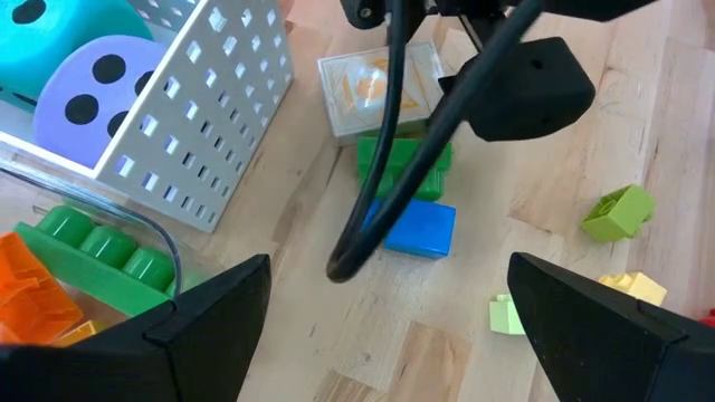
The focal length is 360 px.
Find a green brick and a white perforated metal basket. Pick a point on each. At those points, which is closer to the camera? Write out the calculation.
Green brick: pixel (623, 210), depth ≈ 23.4 cm
White perforated metal basket: pixel (180, 151), depth ≈ 18.2 cm
Depths: 18.2 < 23.4
Closer: white perforated metal basket
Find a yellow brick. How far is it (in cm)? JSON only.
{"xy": [634, 284], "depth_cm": 22.2}
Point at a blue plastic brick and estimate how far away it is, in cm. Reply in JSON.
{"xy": [422, 229], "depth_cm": 22.7}
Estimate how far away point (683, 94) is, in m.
0.293
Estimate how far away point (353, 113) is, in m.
0.264
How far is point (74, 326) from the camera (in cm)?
21.9
